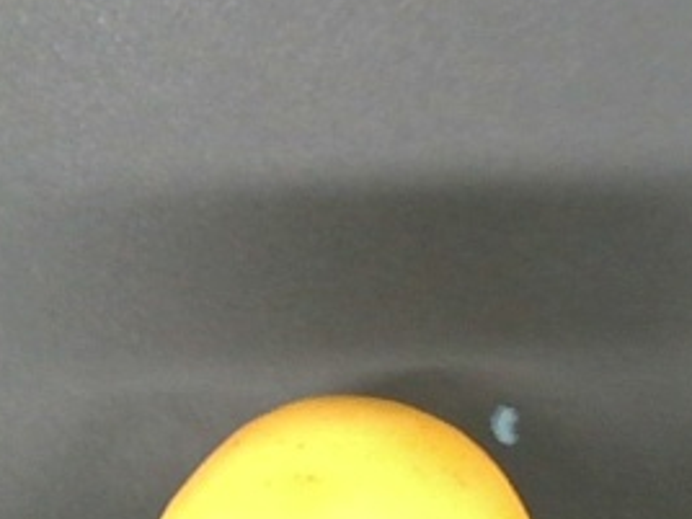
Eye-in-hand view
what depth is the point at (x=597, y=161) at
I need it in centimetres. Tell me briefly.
It's 16.2cm away.
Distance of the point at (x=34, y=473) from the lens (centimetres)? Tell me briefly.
Approximately 17.0cm.
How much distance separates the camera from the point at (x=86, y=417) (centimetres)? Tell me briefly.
Looks like 16.8cm.
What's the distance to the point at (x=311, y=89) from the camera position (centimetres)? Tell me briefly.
Close to 16.0cm.
